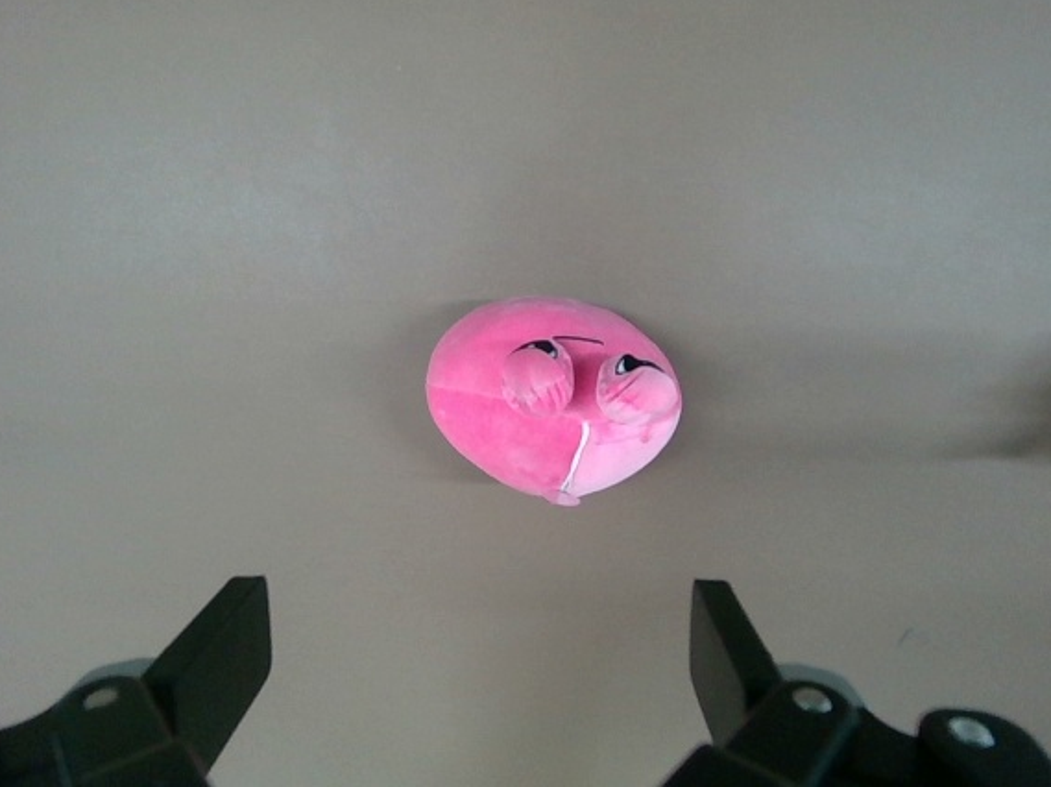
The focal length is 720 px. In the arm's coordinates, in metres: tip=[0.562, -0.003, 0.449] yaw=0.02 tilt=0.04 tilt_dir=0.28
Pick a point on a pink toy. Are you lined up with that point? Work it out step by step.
Pink toy: at (549, 390)
Spot straight below the gripper: (491, 406)
Error right in the picture: about 0.034 m
Error up in the picture: about 0.018 m
Picture right, in the arm's axes = (cos(yaw), sin(yaw)) = (cos(0.02), sin(0.02)) = (1.000, 0.020)
Picture up, in the arm's axes = (-sin(yaw), cos(yaw)) = (-0.020, 1.000)
Move = error right * picture right + error up * picture up = 0.034 * (1.000, 0.020) + 0.018 * (-0.020, 1.000) = (0.034, 0.019) m
New position = tip + move = (0.562, -0.003) + (0.034, 0.019) = (0.596, 0.016) m
Length of the move = sqrt(0.034^2 + 0.019^2) = 0.039 m
Lined up (within 0.02 m)? 0.039 >= 0.02, so no
